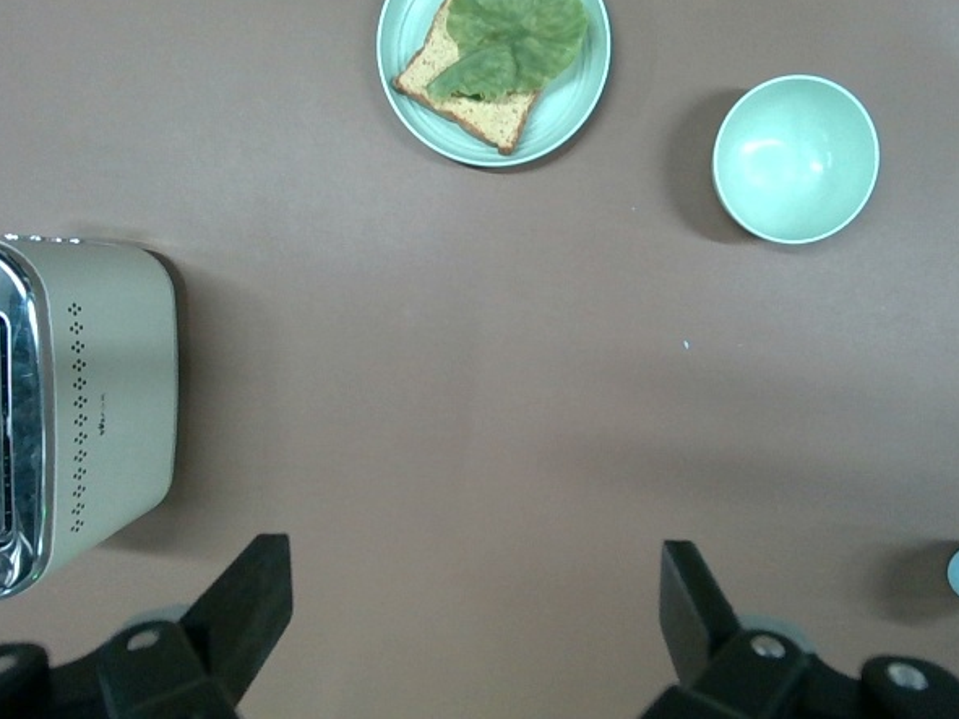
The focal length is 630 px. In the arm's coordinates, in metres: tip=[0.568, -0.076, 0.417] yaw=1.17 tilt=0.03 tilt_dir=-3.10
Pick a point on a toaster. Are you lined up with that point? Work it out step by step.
Toaster: pixel (83, 309)
Going straight down, the gripper lands at: (511, 374)
Error right in the image ≈ -0.306 m
Error up in the image ≈ 0.068 m
Image right, in the arm's axes = (cos(yaw), sin(yaw)) = (cos(1.17), sin(1.17)) = (0.390, 0.921)
Image up, in the arm's axes = (-sin(yaw), cos(yaw)) = (-0.921, 0.390)
Move = error right · image right + error up · image up = -0.306 · (0.390, 0.921) + 0.068 · (-0.921, 0.390) = (-0.182, -0.255) m
New position = tip + move = (0.568, -0.076) + (-0.182, -0.255) = (0.386, -0.331) m
Length of the move = √((-0.182)² + (-0.255)²) = 0.313 m
Lined up (within 0.02 m)? 0.313 ≥ 0.02, so no
